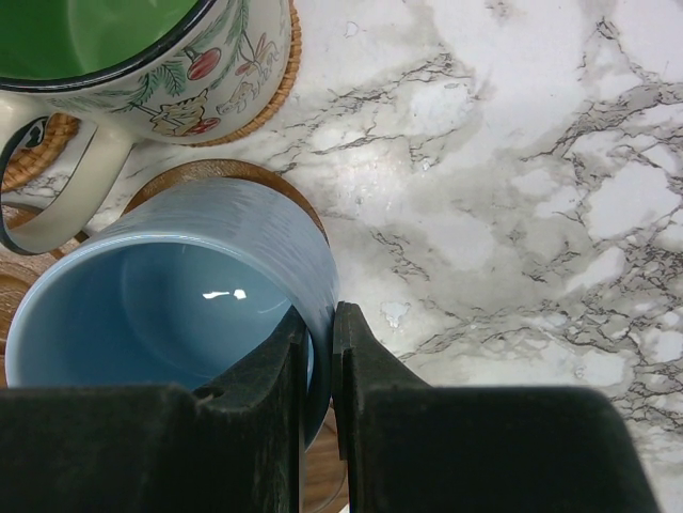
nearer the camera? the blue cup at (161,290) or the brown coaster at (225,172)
The blue cup

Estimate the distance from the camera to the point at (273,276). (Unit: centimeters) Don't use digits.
Eleven centimetres

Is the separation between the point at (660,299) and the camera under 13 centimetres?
No

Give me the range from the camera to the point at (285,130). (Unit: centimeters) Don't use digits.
Twenty-one centimetres

